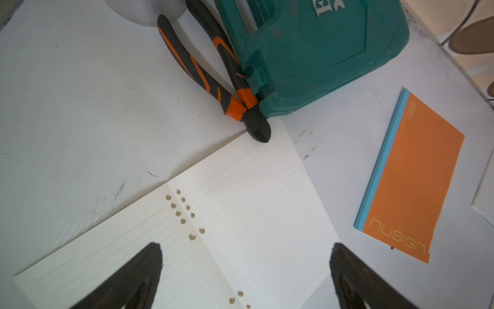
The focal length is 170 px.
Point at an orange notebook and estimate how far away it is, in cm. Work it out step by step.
Position in the image: (412, 174)
Endpoints: (390, 245), (436, 113)
Apparent size = sqrt((436 - 390)^2 + (245 - 113)^2) = 140 px
True size ≈ 21.4 cm
Distance = focal length * true size / apparent size = 170 * 21.4 / 140 = 26.0 cm
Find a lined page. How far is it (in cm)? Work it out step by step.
Position in the image: (253, 201)
Endpoints: (222, 148), (309, 295)
Apparent size = sqrt((309 - 222)^2 + (295 - 148)^2) = 171 px
True size ≈ 21.3 cm
Distance = focal length * true size / apparent size = 170 * 21.3 / 171 = 21.2 cm
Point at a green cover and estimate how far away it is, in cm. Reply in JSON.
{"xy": [316, 43], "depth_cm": 16.5}
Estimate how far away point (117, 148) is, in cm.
17.3
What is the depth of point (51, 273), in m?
0.16
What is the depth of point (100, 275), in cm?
17.2
